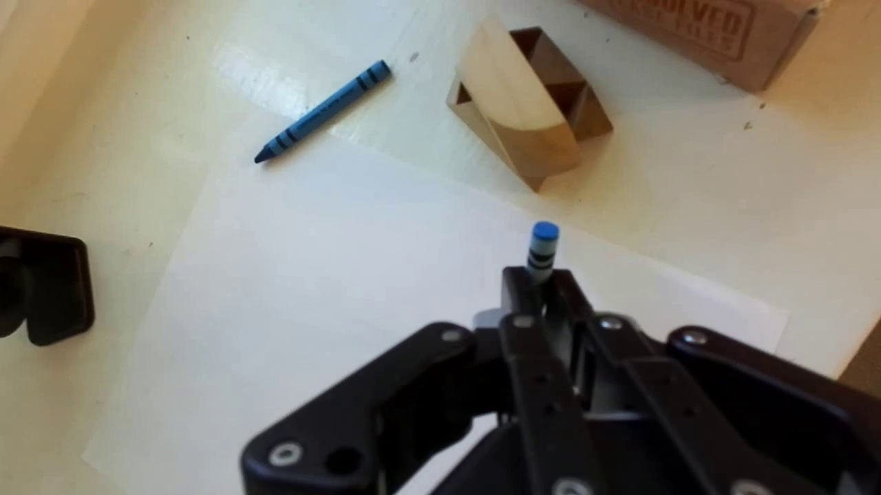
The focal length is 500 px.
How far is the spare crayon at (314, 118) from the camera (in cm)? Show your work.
Physical size ≈ 8.6 cm
Endpoints: (255, 162), (387, 66)
Apparent size = √((387 - 255)² + (162 - 66)²) = 163 px
Distance from the camera = focal length × physical size / apparent size = 500 × 8.6 / 163 = 26.4 cm
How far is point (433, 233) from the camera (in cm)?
23.3
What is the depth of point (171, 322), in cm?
27.4
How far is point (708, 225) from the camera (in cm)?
19.7
